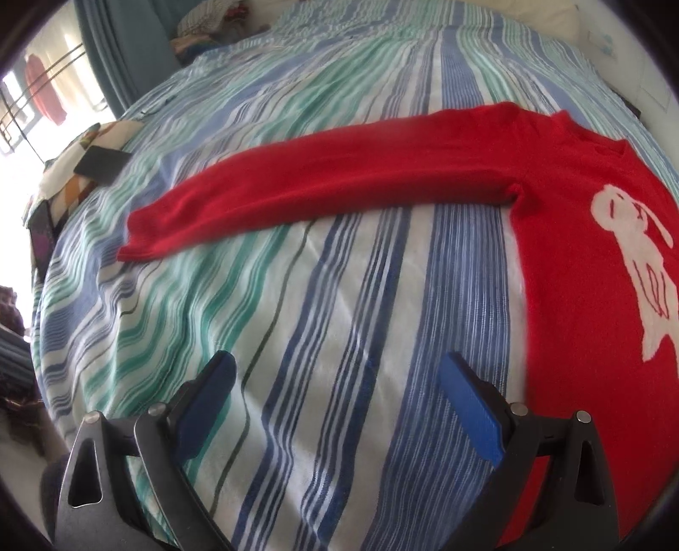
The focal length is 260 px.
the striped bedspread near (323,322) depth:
12.7 centimetres
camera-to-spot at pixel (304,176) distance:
17.4 centimetres
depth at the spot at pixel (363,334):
12.2 centimetres
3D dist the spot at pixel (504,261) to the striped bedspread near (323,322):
11.0 centimetres
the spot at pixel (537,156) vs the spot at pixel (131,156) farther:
the spot at pixel (131,156)
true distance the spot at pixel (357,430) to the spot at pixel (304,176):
16.1 centimetres
